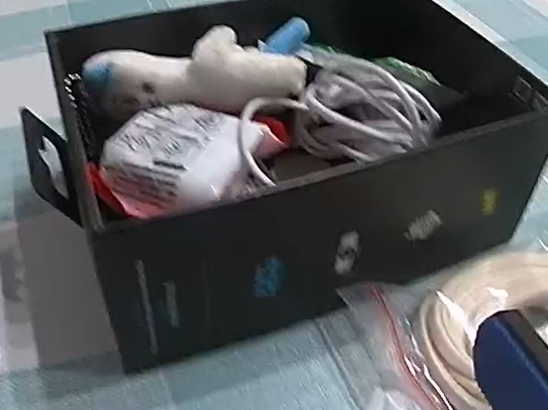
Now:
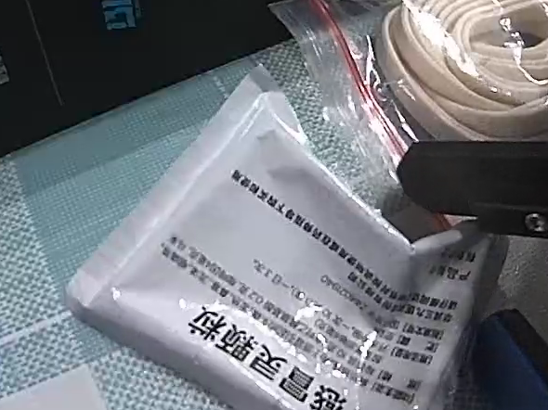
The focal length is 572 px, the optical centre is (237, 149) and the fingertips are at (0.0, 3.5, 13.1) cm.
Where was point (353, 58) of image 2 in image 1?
[398, 337]
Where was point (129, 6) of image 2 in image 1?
[273, 282]
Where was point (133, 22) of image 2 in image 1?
[274, 292]
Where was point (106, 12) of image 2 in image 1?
[256, 285]
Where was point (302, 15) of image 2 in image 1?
[364, 302]
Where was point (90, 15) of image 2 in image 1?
[245, 287]
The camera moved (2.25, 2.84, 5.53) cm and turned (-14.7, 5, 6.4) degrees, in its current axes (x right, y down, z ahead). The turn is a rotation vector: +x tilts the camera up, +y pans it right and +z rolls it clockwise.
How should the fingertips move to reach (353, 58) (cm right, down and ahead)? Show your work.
Match in image 1: (398, 337)
Lens distortion: too large to triangulate
Estimated depth ≈ 15.3 cm
Right of the camera = (x − centre x) × depth / focal length = (353 − 237) × 15.3 / 572 = 3.1 cm
Down from the camera = (y − centre y) × depth / focal length = (58 − 149) × 15.3 / 572 = -2.4 cm
From the fingertips = (right, down, depth) − fingertips = (3.1, -2.4, 15.3) − (0.0, 3.5, 13.1) = (3.1, -5.9, 2.2) cm
Would closing now pinch that exact spot? no
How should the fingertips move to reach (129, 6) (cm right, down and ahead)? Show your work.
Match in image 1: (273, 282)
Lens distortion: small
Without the rotation = (273, 282) rotated by (14.7, -5, -6.4) degrees = (229, 131)
Disparity in y = 131 − 6 = 125 px
Pixels from centre = 131 − 149 = -18 px
Depth = (focal length × move down − pixels from centre × move ahead) / disparity = (572 × 2.84 − (-18) × 5.53) / 125 = (1624.48 − (-99.54)) / 125 = 1724.02 / 125 = 13.8 cm
Right of the camera ≈ -2.7 cm
Down from the camera ≈ -3.6 cm
From the fingertips = (right, down, depth) − fingertips = (-2.7, -3.6, 13.8) − (0.0, 3.5, 13.1) = (-2.7, -7.1, 0.7) cm
Would closing now pinch that exact spot? no
